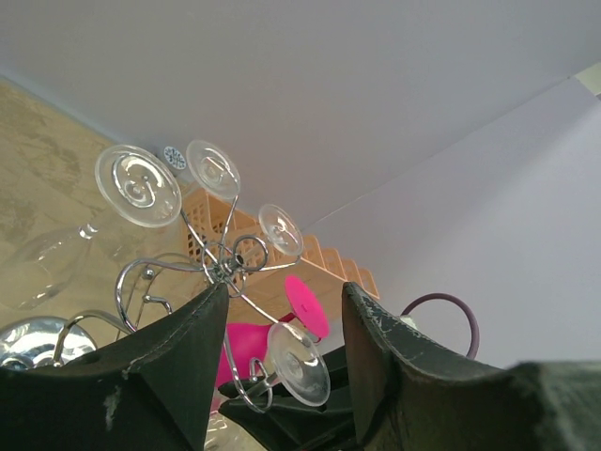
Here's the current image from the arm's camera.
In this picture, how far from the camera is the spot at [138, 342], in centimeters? 8.5 centimeters.
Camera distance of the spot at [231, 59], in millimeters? 698 millimeters.
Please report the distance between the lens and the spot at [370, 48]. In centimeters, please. 73.9 centimeters.
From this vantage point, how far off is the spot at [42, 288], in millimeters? 501 millimeters.
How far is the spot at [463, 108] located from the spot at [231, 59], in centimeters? 59.7 centimeters.
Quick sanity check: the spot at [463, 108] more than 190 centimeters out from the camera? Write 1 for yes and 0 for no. 0
